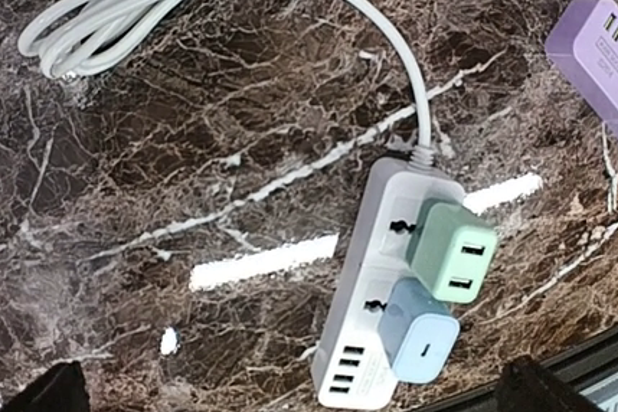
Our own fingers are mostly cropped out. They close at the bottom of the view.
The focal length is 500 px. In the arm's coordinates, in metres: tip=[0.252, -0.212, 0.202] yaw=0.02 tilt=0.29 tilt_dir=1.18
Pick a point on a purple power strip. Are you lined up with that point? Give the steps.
Purple power strip: pixel (595, 46)
Spot straight below the gripper: (257, 178)
Error right in the image ~ 0.201 m
Error up in the image ~ 0.075 m
Image right, in the arm's axes = (cos(yaw), sin(yaw)) = (cos(0.02), sin(0.02)) = (1.000, 0.020)
Image up, in the arm's axes = (-sin(yaw), cos(yaw)) = (-0.020, 1.000)
Move = error right * image right + error up * image up = 0.201 * (1.000, 0.020) + 0.075 * (-0.020, 1.000) = (0.200, 0.079) m
Target = tip + move = (0.252, -0.212) + (0.200, 0.079) = (0.452, -0.133) m
Distance to move = sqrt(0.200**2 + 0.079**2) = 0.215 m
Lined up (within 0.02 m)? 0.215 >= 0.02, so no
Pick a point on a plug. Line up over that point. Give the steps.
Plug: pixel (454, 244)
Spot straight below the gripper: (257, 178)
Error right in the image ~ 0.087 m
Error up in the image ~ -0.018 m
Image right, in the arm's axes = (cos(yaw), sin(yaw)) = (cos(0.02), sin(0.02)) = (1.000, 0.020)
Image up, in the arm's axes = (-sin(yaw), cos(yaw)) = (-0.020, 1.000)
Move = error right * image right + error up * image up = 0.087 * (1.000, 0.020) + (-0.018) * (-0.020, 1.000) = (0.087, -0.016) m
Target = tip + move = (0.252, -0.212) + (0.087, -0.016) = (0.339, -0.228) m
Distance to move = sqrt(0.087**2 + (-0.016)**2) = 0.088 m
Lined up before the move (within 0.02 m)? 0.088 >= 0.02, so no
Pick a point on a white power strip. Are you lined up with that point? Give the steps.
White power strip: pixel (352, 373)
Spot straight below the gripper: (257, 178)
Error right in the image ~ 0.051 m
Error up in the image ~ -0.120 m
Image right, in the arm's axes = (cos(yaw), sin(yaw)) = (cos(0.02), sin(0.02)) = (1.000, 0.020)
Image up, in the arm's axes = (-sin(yaw), cos(yaw)) = (-0.020, 1.000)
Move = error right * image right + error up * image up = 0.051 * (1.000, 0.020) + (-0.120) * (-0.020, 1.000) = (0.053, -0.119) m
Target = tip + move = (0.252, -0.212) + (0.053, -0.119) = (0.305, -0.331) m
Distance to move = sqrt(0.053**2 + (-0.119)**2) = 0.130 m
Lined up (within 0.02 m)? 0.130 >= 0.02, so no
